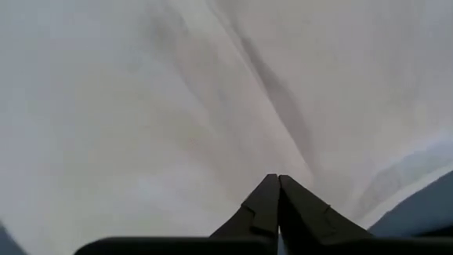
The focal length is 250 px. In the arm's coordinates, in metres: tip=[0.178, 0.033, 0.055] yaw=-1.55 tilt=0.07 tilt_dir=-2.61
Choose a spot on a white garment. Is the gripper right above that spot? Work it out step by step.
White garment: at (173, 98)
Going straight down, the gripper lands at: (264, 134)
Error right in the image ≈ -0.055 m
Error up in the image ≈ 0.024 m
Image right, in the arm's axes = (cos(yaw), sin(yaw)) = (cos(-1.55), sin(-1.55)) = (0.021, -1.000)
Image up, in the arm's axes = (-sin(yaw), cos(yaw)) = (1.000, 0.021)
Move = error right × image right + error up × image up = -0.055 × (0.021, -1.000) + 0.024 × (1.000, 0.021) = (0.023, 0.056) m
Goal = tip + move = (0.178, 0.033) + (0.023, 0.056) = (0.201, 0.089) m
Distance to move = √(0.023² + 0.056²) = 0.061 m
Lined up (within 0.02 m)? 0.061 ≥ 0.02, so no
